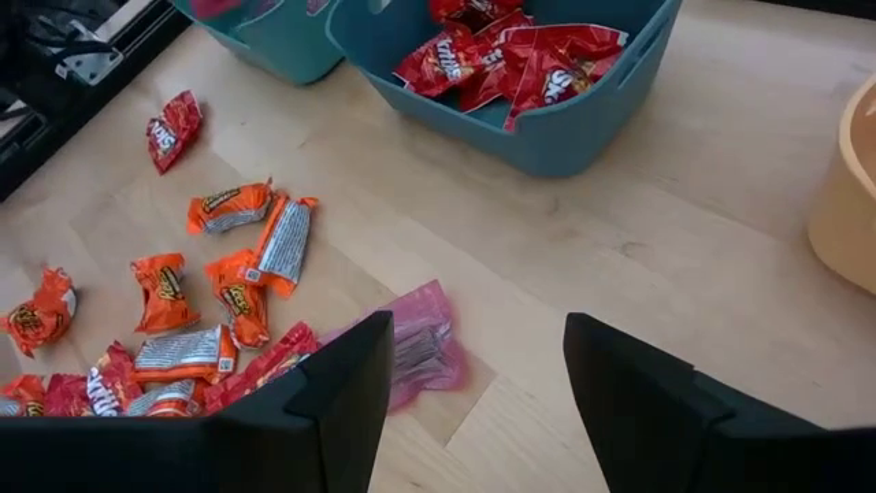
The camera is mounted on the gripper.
From the camera's angle, does the red sweet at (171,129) head right if it's pushed away from the packet at (34,322)?
Options: no | yes

yes

A mislabeled point sits on the packet at (34,322) although it was supposed to mark the orange candy at (238,295). Is the mistake an offset to the left or right?
Options: right | left

left

To move the red sweet off the picture by the shortest route, should it be slid right or left?
Options: right | left

left

If you rotated this photo by 180 degrees, would the packet at (34,322) be the higher of the two, compared with the red sweet?
Options: no | yes

yes

To protect a centred gripper from the orange candy at (238,295), on which side should a bumper pad go, left or right?
Options: left | right

left

